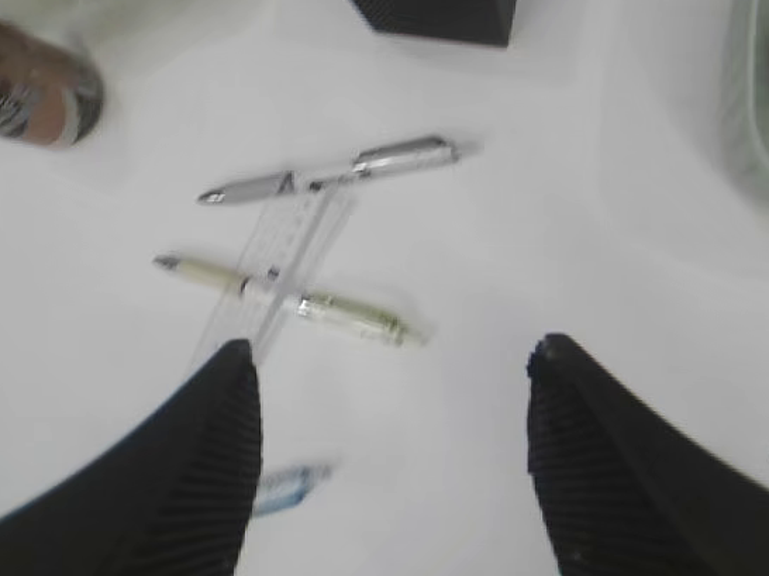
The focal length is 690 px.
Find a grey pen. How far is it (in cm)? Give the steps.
Pixel: (430, 152)
Endpoints: (198, 200), (456, 146)
Span in the image = sqrt((456 - 198)**2 + (200 - 146)**2) = 264 px
Actual span ~ 14.0 cm
Distance = focal length * actual span / span in the image = 690 * 14.0 / 264 = 36.6 cm
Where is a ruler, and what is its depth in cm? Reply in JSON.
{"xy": [296, 230], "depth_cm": 35.8}
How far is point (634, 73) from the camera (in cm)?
32.9
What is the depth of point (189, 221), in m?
0.372
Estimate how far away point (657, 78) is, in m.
0.326
